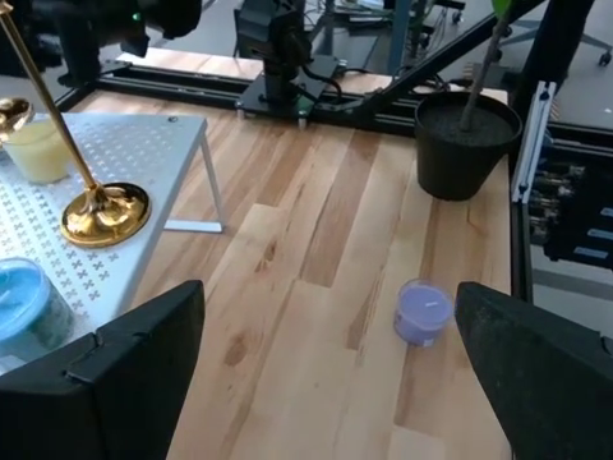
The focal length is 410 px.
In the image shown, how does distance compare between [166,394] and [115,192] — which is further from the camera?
[115,192]

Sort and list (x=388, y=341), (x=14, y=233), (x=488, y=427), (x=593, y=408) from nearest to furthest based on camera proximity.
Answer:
(x=593, y=408) → (x=14, y=233) → (x=488, y=427) → (x=388, y=341)

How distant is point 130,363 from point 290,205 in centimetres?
48.1

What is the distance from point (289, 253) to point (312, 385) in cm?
16.0

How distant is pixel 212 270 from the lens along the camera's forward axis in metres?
0.472

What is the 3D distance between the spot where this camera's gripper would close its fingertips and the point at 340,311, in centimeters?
33.2

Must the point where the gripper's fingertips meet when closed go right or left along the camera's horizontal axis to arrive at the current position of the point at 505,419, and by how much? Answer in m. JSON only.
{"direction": "right", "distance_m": 0.036}

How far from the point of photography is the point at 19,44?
22.5cm

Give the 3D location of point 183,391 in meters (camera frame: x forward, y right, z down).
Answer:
(0.092, -0.028, 0.037)

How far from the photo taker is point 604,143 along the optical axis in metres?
0.609

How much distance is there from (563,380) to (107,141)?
401 millimetres

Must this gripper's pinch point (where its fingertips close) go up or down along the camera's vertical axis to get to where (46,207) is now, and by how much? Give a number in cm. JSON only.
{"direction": "up", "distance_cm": 3.8}

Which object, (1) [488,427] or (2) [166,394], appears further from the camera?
(1) [488,427]

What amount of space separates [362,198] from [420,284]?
173 mm

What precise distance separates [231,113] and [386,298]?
433 millimetres

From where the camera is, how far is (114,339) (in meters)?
0.071

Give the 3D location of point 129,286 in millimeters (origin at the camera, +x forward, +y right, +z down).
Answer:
(271, -118, 38)

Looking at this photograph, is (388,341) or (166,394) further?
(388,341)

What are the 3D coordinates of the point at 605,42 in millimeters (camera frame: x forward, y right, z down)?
(2910, 2064, -1292)

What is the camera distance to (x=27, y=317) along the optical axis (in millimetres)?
209

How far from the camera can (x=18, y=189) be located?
336mm

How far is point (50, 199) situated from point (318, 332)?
27.0 centimetres

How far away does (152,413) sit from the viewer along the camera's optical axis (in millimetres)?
76

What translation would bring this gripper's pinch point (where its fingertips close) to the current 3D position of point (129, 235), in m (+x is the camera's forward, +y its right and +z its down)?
(0.186, -0.135, -0.016)

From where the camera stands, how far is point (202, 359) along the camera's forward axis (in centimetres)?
39.7

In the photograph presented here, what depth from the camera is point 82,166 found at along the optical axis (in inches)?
10.89

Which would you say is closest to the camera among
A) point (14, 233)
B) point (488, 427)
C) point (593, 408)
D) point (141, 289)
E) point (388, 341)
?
point (593, 408)
